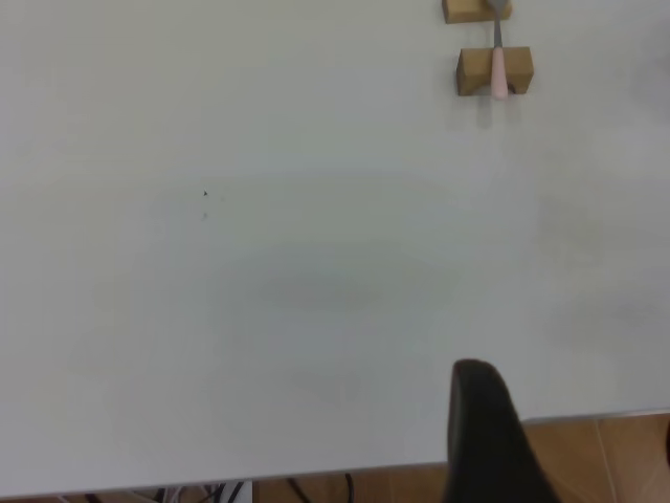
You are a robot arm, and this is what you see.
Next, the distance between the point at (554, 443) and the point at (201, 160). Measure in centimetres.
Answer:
I'd say 118.8 cm.
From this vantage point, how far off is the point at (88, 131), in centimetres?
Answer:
Roughly 57.0 cm.
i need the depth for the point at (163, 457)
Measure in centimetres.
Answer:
45.3 cm.
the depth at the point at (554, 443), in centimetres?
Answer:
I'd say 145.3 cm.
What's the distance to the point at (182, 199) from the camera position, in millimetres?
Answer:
540 mm, roughly.
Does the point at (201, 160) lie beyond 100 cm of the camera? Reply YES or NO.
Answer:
NO
